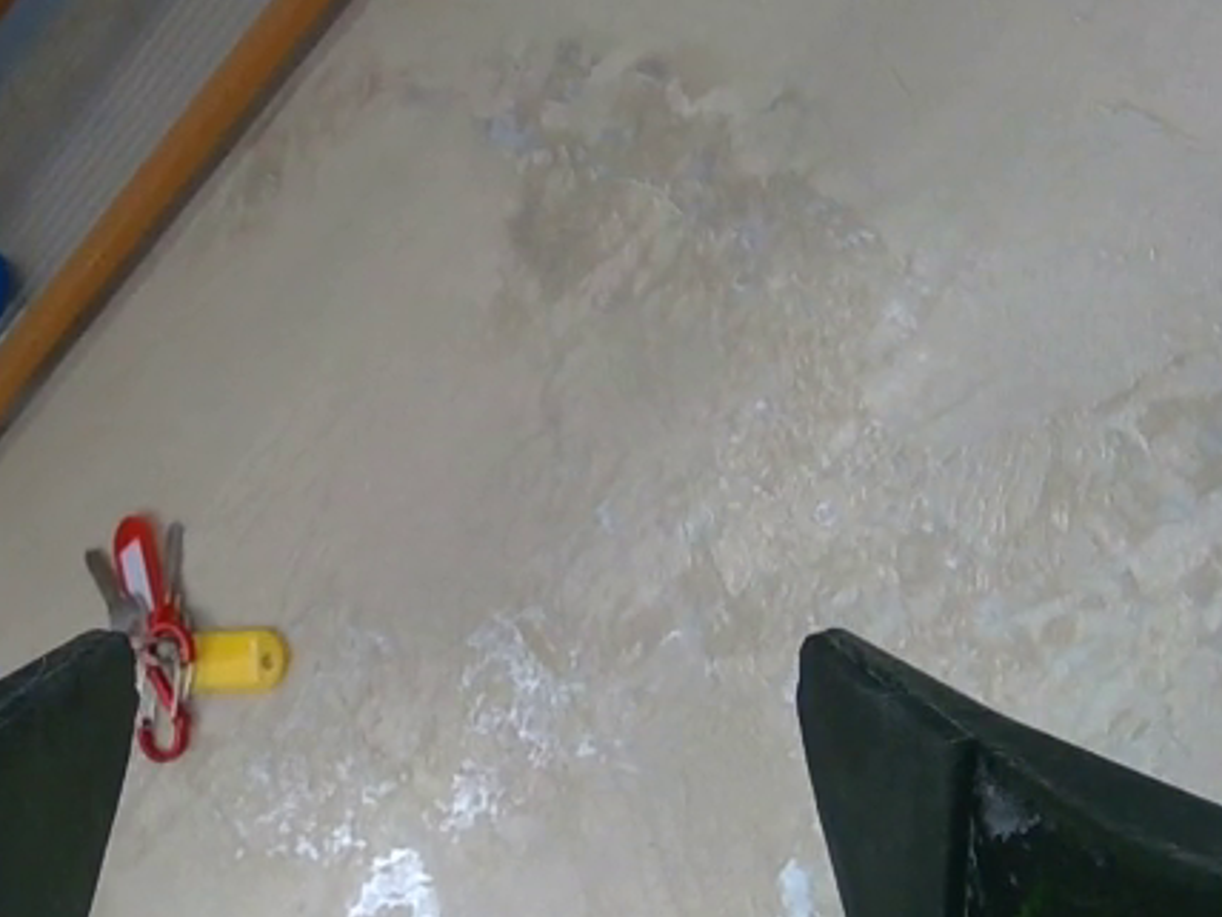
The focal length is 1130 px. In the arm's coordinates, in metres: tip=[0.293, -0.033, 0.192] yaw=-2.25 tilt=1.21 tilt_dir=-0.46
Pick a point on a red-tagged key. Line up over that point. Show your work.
Red-tagged key: at (135, 567)
Going straight down, the gripper lands at: (811, 741)
Offset right in the picture ≈ -0.242 m
Offset up in the picture ≈ 0.074 m
Picture right, in the arm's axes = (cos(yaw), sin(yaw)) = (cos(-2.25), sin(-2.25)) = (-0.628, -0.778)
Picture up, in the arm's axes = (-sin(yaw), cos(yaw)) = (0.778, -0.628)
Move = offset right · picture right + offset up · picture up = -0.242 · (-0.628, -0.778) + 0.074 · (0.778, -0.628) = (0.210, 0.142) m
New position = tip + move = (0.293, -0.033) + (0.210, 0.142) = (0.503, 0.109) m
Distance to move = √(0.210² + 0.142²) = 0.254 m
Already lined up (within 0.02 m)? 0.254 ≥ 0.02, so no
